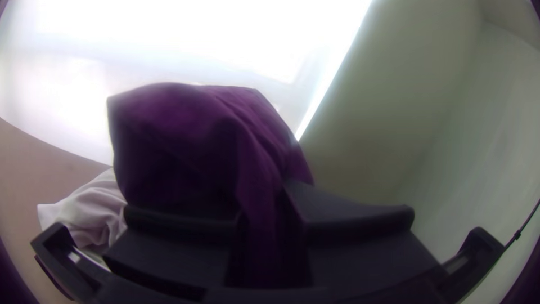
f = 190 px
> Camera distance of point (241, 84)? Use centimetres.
50.1 centimetres
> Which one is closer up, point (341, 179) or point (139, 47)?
Point (139, 47)
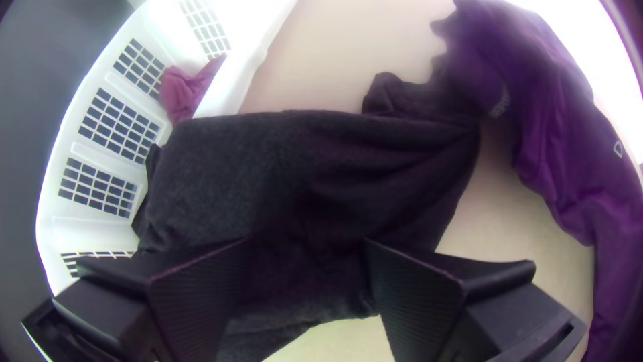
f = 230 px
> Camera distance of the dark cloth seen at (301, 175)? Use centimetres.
10.3 centimetres
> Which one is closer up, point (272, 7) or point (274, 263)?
Point (274, 263)
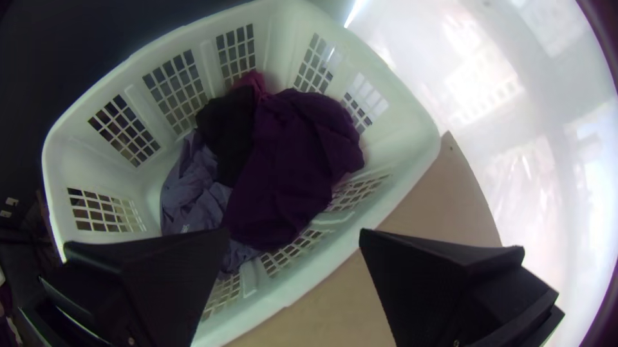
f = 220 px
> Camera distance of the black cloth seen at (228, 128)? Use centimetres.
42.9 centimetres
